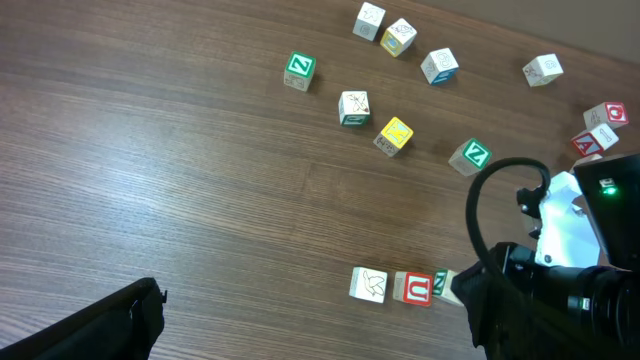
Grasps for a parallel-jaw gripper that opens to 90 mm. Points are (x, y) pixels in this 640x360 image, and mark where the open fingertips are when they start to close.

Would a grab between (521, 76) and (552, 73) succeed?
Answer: Yes

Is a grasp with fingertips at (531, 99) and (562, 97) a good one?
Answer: No

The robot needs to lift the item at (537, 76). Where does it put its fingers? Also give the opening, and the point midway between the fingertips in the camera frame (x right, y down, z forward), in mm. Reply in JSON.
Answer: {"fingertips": [[527, 54], [548, 95]], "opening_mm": 68, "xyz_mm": [308, -151, 454]}

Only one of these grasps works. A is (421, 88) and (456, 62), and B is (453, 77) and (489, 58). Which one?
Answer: A

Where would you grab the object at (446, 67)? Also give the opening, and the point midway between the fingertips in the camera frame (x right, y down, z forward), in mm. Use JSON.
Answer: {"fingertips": [[421, 48], [457, 90]], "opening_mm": 77, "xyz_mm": [161, -151, 435]}

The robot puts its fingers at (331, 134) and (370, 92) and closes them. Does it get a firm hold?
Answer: Yes

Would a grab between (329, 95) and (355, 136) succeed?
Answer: Yes

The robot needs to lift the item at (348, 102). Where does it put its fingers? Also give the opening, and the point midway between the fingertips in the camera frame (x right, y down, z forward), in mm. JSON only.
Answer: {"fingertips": [[330, 112], [371, 111]], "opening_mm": 52, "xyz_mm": [38, -85, 400]}

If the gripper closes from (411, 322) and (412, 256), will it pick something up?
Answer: Yes

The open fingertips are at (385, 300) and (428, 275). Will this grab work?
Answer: No

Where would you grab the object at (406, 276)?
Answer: [[400, 316], [415, 259]]

